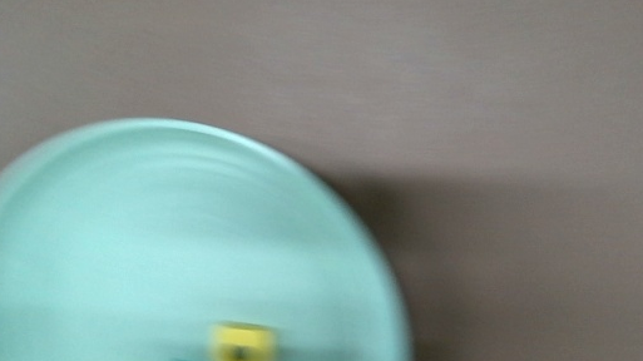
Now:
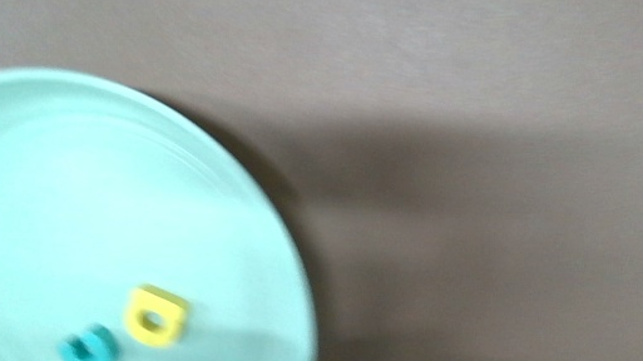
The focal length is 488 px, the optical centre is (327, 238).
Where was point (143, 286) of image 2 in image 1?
[227, 321]
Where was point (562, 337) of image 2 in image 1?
[627, 348]
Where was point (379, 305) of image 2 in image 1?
[455, 327]
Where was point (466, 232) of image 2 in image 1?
[536, 254]
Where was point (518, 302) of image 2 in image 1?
[585, 317]
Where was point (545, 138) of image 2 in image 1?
[604, 166]
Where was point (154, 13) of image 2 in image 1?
[245, 67]
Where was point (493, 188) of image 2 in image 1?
[558, 213]
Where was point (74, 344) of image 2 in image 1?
out of view
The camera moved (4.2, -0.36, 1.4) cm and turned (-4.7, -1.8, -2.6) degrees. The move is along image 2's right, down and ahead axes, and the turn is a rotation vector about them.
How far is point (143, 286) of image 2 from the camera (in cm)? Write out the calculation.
Same point in image 1: (227, 321)
Lens distortion: small
Without the rotation = (227, 321) rotated by (4.7, 1.8, 2.6) degrees = (241, 276)
Parallax in x = 241 - 143 = 98 px
Pixels from centre = 241 - 327 = -86 px
Depth = (focal length * move right - pixels from centre * move ahead) / parallax = (488 * 4.2 - (-86) * 1.4) / 98 = (2049.6 - (-120.4)) / 98 = 2170 / 98 = 22.1 cm
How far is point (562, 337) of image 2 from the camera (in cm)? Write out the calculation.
Same point in image 1: (627, 348)
Lens distortion: small
Without the rotation = (627, 348) rotated by (4.7, 1.8, 2.6) degrees = (639, 322)
Parallax in x = 639 - 562 = 77 px
Pixels from centre = 639 - 327 = 312 px
Depth = (focal length * move right - pixels from centre * move ahead) / parallax = (488 * 4.2 - 312 * 1.4) / 77 = (2049.6 - 436.8) / 77 = 1612.8 / 77 = 20.9 cm
